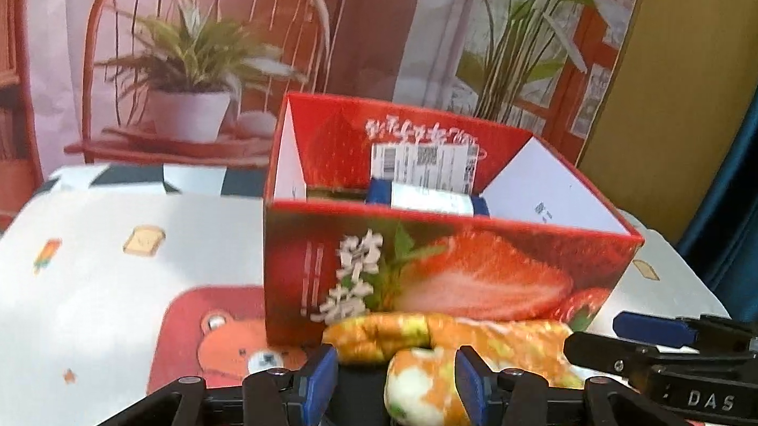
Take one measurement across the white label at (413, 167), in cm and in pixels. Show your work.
Physical size ≈ 12.2 cm
Edge pixels: (370, 167), (475, 168)
Apparent size = √((475 − 370)² + (168 − 167)²) = 105 px
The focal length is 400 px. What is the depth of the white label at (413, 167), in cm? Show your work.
Depth = focal length × physical size ÷ apparent size = 400 × 12.2 ÷ 105 = 46.5 cm
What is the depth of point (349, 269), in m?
0.248
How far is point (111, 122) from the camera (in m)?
0.498
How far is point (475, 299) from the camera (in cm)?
28.6
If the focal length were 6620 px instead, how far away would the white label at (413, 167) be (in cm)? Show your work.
Depth = focal length × physical size ÷ apparent size = 6620 × 12.2 ÷ 105 = 769.2 cm
